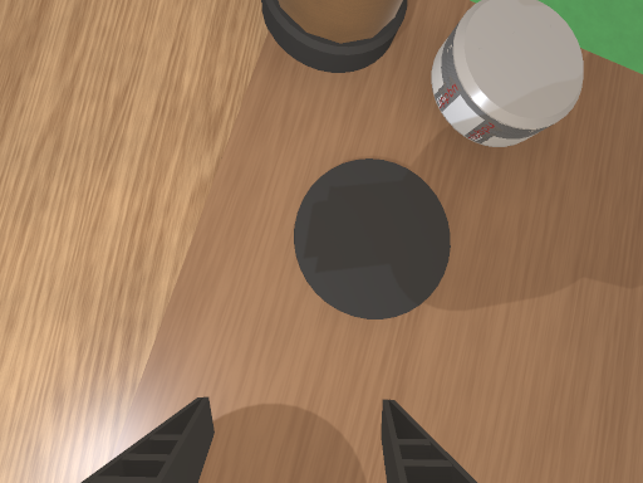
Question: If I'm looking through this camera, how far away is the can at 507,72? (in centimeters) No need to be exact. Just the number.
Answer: 19

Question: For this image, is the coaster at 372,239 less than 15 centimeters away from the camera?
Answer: No.

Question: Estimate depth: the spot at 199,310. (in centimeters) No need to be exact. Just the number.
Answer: 18

